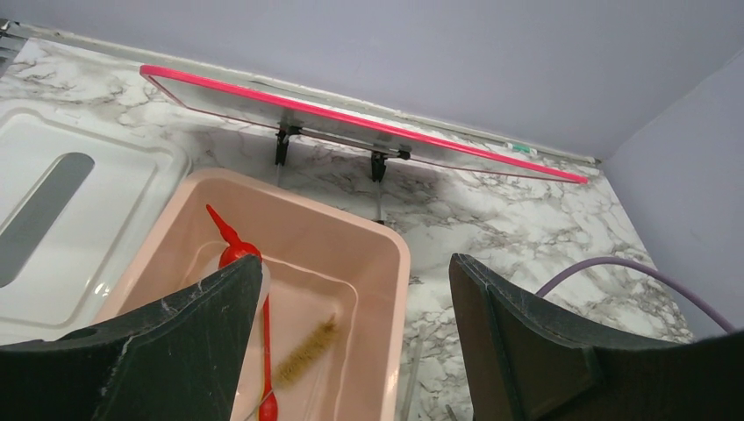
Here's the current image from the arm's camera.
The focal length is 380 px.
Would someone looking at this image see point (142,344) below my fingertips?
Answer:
yes
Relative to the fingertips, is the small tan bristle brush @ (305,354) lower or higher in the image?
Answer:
lower
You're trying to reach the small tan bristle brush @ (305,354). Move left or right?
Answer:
left
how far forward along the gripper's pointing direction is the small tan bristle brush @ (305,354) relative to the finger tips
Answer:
6.8 centimeters
